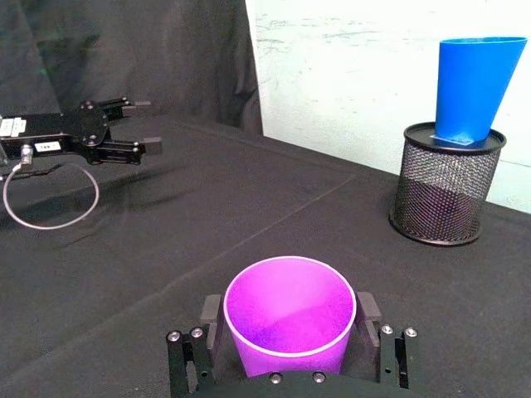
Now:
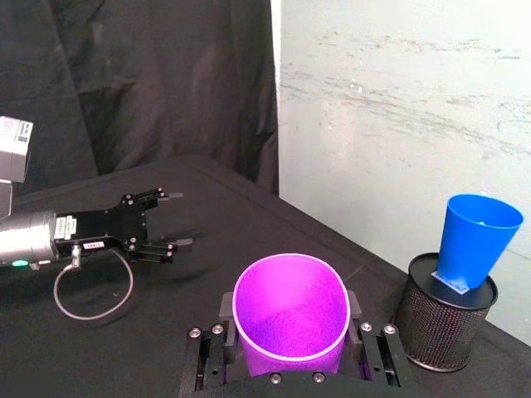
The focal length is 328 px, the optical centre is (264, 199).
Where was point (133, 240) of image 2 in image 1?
[92, 137]
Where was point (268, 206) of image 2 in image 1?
[250, 142]
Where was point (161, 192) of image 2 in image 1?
[125, 101]
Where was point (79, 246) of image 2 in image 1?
[30, 146]
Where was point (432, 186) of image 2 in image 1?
[421, 111]
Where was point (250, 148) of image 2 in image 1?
[231, 109]
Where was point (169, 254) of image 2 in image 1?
[135, 150]
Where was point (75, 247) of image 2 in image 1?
[26, 147]
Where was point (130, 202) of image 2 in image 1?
[90, 107]
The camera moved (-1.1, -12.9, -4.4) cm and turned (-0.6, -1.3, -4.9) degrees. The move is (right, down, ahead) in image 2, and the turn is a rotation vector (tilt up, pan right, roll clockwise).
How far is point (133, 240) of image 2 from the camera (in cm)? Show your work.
In image 1: (92, 137)
Lens distortion: small
With the camera's turn undone = (92, 137) rotated by (0.6, 1.3, 4.9) degrees = (107, 120)
Disparity in y = 120 − 240 = -120 px
Pixels from centre = 120 − 199 = -79 px
Depth = (focal length × move down − pixels from centre × move ahead) / disparity = (328 × (-12.9) − (-79) × (-4.4)) / (-120) = (-4231.2 − 347.6) / (-120) = -4578.8 / (-120) = 38.2 cm
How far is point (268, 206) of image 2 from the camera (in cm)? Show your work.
In image 1: (250, 142)
Lens distortion: small
With the camera's turn undone = (250, 142) rotated by (0.6, 1.3, 4.9) degrees = (262, 138)
Disparity in y = 138 − 206 = -68 px
Pixels from centre = 138 − 199 = -61 px
Depth = (focal length × move down − pixels from centre × move ahead) / disparity = (328 × (-12.9) − (-61) × (-4.4)) / (-68) = (-4231.2 − 268.4) / (-68) = -4499.6 / (-68) = 66.2 cm
